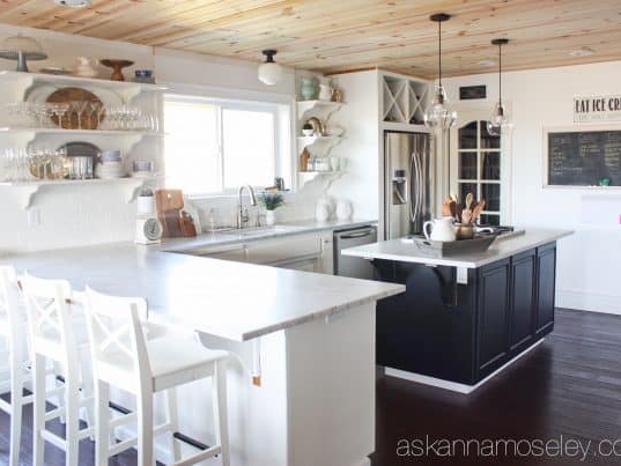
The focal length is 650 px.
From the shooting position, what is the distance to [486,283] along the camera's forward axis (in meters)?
3.87

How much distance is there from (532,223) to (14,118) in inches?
181

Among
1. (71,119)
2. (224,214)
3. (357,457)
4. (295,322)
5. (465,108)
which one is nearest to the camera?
(295,322)

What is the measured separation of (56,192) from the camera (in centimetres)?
424

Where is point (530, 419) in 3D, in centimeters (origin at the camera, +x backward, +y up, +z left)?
(-351, -100, -118)

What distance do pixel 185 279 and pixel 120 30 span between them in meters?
1.94

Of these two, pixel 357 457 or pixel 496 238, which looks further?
pixel 496 238

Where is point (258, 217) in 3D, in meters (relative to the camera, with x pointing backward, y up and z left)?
(-5.65, 0.13, 0.45)

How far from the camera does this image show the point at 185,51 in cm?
495

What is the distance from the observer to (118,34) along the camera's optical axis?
425 centimetres

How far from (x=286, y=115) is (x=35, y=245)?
8.61 ft

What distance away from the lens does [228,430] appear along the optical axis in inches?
105

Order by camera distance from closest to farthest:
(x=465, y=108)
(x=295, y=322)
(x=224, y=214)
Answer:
1. (x=295, y=322)
2. (x=224, y=214)
3. (x=465, y=108)

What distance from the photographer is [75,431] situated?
8.92 ft

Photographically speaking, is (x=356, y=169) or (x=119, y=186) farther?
(x=356, y=169)

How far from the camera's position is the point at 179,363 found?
94.5 inches

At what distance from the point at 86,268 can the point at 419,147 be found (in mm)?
3896

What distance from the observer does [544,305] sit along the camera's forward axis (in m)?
4.81

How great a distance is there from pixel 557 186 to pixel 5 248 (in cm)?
470

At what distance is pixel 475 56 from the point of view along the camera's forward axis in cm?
541

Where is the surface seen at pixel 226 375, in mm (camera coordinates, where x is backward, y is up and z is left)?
(-2603, -568, 337)

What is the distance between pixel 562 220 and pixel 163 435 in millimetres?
4439
